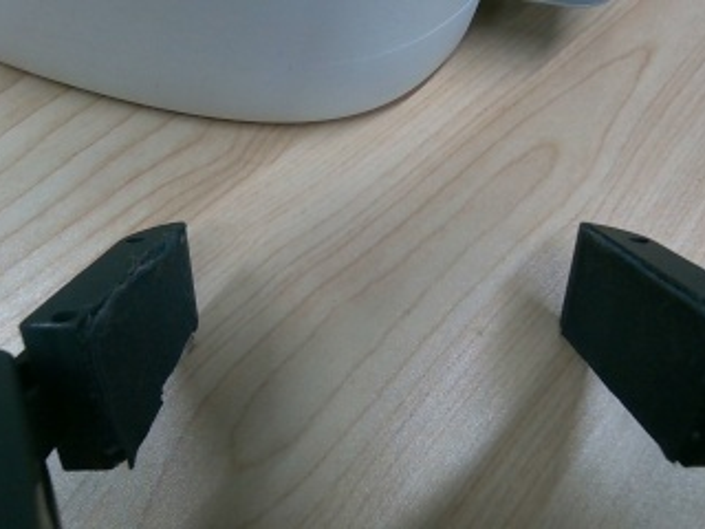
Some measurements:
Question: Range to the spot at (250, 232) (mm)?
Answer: 112 mm

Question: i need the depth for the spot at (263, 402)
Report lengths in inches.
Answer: 3.8 in

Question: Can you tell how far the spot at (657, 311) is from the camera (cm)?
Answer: 7.1 cm

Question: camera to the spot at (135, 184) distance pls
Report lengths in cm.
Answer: 11.7 cm

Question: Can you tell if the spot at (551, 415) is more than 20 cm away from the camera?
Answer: No

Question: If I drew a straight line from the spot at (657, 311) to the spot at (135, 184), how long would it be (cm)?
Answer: 11.2 cm

